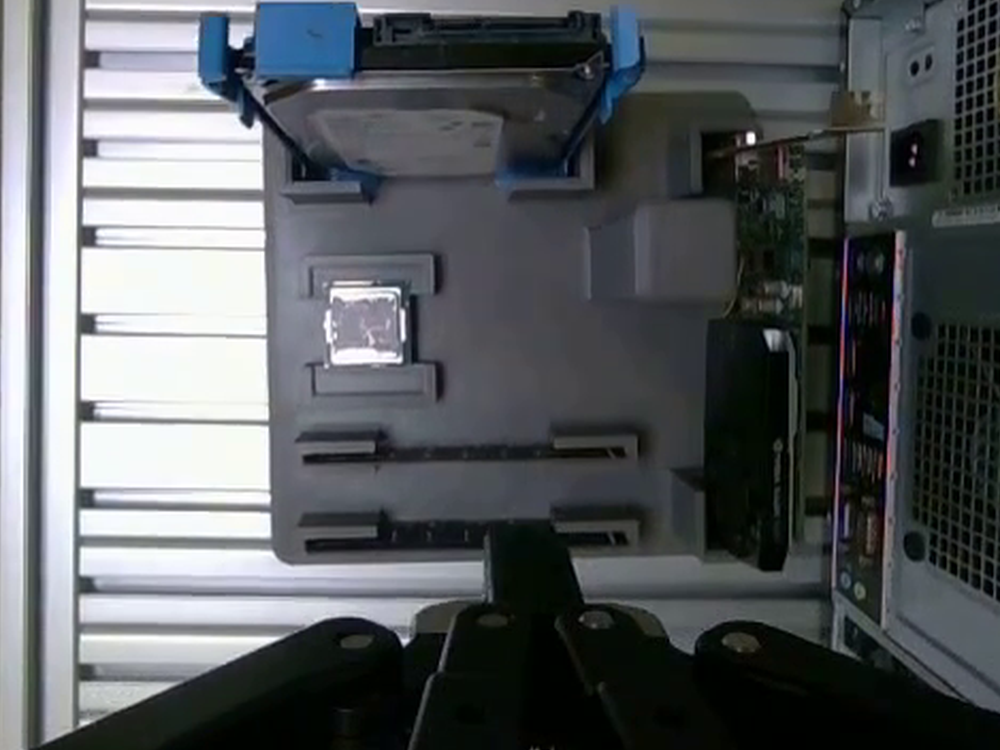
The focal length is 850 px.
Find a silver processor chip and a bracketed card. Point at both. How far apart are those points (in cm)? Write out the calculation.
Silver processor chip: pixel (363, 324), depth ≈ 36.0 cm
Bracketed card: pixel (753, 420), depth ≈ 30.9 cm
Gap across the image ≈ 15.3 cm
Depth gap = 36.0 − 30.9 = 5.1 cm
Straight-line distance = √(gap across the image² + depth gap²) = √(15.3² + 5.1²) = 16.1 cm
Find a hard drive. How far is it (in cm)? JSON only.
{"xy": [425, 131], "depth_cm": 27.6}
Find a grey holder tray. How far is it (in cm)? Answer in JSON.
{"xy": [487, 258], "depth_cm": 37.1}
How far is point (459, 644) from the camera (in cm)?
10.5
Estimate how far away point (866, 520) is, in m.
0.343
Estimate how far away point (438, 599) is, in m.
0.383
